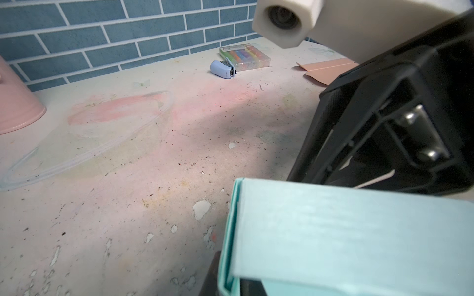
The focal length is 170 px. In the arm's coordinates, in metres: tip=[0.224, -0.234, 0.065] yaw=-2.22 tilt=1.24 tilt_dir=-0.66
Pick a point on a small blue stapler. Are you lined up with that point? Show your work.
Small blue stapler: pixel (223, 68)
Spot straight below the gripper: (228, 283)
Offset right in the picture ≈ -0.012 m
Offset up in the picture ≈ 0.389 m
Picture right, in the arm's axes = (cos(yaw), sin(yaw)) = (cos(-2.22), sin(-2.22)) = (-0.605, -0.797)
Picture up, in the arm's axes = (-sin(yaw), cos(yaw)) = (0.797, -0.605)
Move = offset right × picture right + offset up × picture up = -0.012 × (-0.605, -0.797) + 0.389 × (0.797, -0.605) = (0.317, -0.226) m
New position = tip + move = (0.224, -0.234) + (0.317, -0.226) = (0.541, -0.460) m
Length of the move = √(0.317² + (-0.226)²) = 0.389 m
Lined up (within 0.02 m)? 0.389 ≥ 0.02, so no
